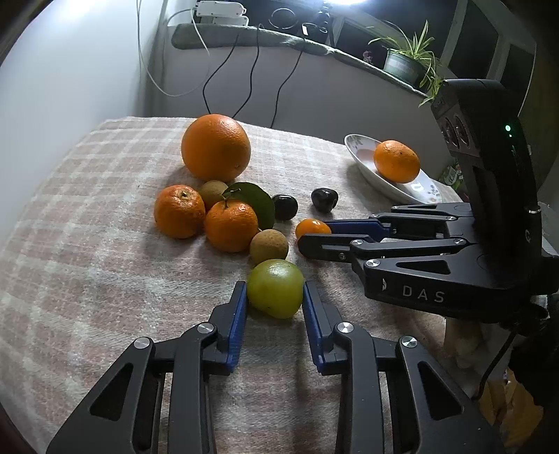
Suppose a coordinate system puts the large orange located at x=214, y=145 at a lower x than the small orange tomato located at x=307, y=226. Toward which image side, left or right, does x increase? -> Right.
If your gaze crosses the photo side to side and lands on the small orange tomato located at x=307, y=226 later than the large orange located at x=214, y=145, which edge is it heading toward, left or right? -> Right.
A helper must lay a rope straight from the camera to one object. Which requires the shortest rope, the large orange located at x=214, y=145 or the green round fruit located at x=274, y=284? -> The green round fruit.
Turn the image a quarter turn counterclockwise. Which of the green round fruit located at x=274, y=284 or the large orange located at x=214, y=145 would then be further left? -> The large orange.
